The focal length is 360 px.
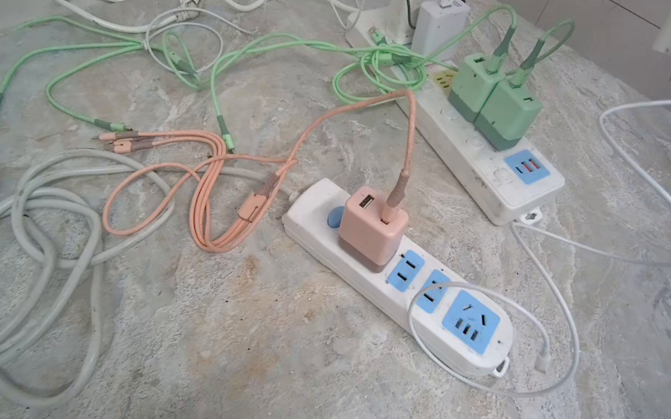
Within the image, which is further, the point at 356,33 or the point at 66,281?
the point at 356,33

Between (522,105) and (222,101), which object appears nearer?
(522,105)

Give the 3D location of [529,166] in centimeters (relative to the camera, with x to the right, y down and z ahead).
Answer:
(18.2, -3.7, 33.4)

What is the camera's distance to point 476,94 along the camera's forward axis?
1.144 ft

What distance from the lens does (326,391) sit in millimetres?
241

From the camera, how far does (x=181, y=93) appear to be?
38.8 cm

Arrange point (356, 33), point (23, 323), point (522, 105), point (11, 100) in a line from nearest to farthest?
point (23, 323), point (522, 105), point (11, 100), point (356, 33)

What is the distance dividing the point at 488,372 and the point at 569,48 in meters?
0.481

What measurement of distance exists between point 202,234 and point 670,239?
1.437 feet

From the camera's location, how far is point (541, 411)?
24.3 cm

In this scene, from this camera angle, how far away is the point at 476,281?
0.972 feet

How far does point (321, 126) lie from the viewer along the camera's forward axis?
0.380 meters

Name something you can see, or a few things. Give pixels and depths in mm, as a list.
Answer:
- pink plug [371, 232]: 249 mm

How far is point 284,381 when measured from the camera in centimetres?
24.2

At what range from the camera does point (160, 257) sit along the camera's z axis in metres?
0.284

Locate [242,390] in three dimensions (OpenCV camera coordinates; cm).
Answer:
(-6.1, 11.2, 23.7)

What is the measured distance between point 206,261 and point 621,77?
0.625m

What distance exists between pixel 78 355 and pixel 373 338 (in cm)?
19.7
